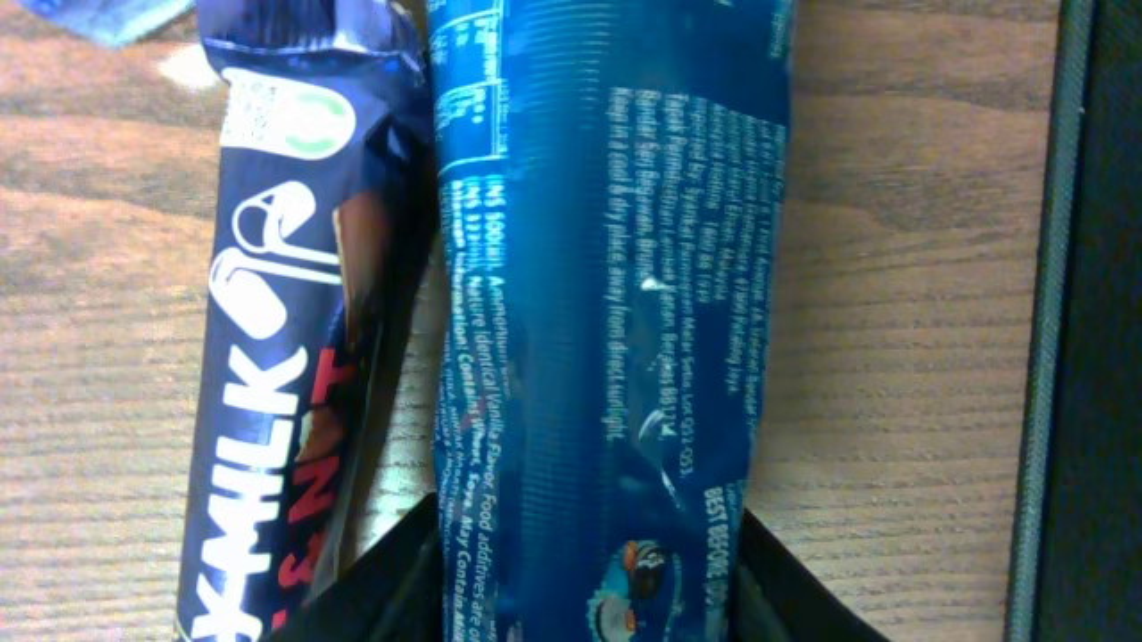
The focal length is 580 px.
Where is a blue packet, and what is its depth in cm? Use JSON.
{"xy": [607, 321], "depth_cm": 6.3}
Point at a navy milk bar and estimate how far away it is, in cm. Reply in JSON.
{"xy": [293, 357], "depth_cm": 7.6}
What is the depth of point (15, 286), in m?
0.10
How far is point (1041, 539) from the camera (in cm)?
10.6
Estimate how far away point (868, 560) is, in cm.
10.9
